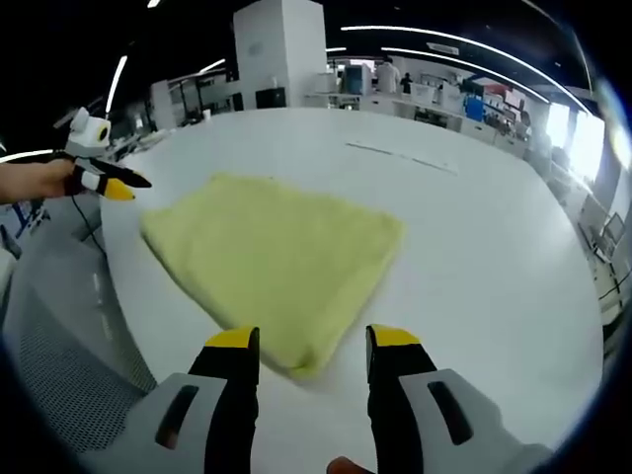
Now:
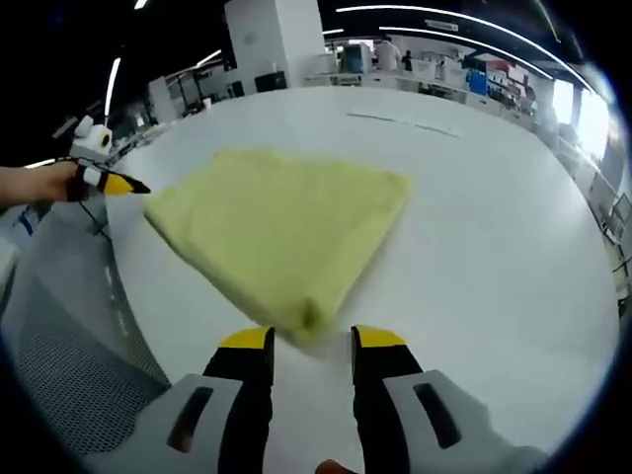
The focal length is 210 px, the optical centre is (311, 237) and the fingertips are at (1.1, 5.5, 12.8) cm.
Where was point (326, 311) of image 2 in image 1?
[322, 354]
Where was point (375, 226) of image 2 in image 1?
[369, 272]
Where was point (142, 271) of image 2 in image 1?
[141, 294]
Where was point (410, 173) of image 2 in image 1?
[404, 212]
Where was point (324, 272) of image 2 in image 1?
[317, 316]
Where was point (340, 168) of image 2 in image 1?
[336, 206]
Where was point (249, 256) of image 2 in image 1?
[244, 293]
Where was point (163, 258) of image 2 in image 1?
[161, 283]
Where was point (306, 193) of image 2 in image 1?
[298, 230]
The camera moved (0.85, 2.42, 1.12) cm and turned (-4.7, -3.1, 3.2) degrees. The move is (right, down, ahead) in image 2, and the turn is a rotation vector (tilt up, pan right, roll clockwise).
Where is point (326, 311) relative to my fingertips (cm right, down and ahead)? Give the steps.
Match in image 1: (322, 354)
Lens distortion: too large to triangulate
Estimated depth ≈ 13.9 cm
Right of the camera ≈ 1.0 cm
Down from the camera ≈ 5.1 cm
Offset = (right, down, depth) - fingertips = (1.0, 5.1, 13.9) - (1.1, 5.5, 12.8) = (-0.1, -0.4, 1.1) cm
Between the fingers? maybe
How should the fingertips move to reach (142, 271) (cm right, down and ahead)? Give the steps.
Match in image 1: (141, 294)
Lens distortion: too large to triangulate
Estimated depth ≈ 19.7 cm
Right of the camera ≈ -21.2 cm
Down from the camera ≈ 4.2 cm
Offset = (right, down, depth) - fingertips = (-21.2, 4.2, 19.7) - (1.1, 5.5, 12.8) = (-22.3, -1.3, 6.9) cm
Between the fingers? no
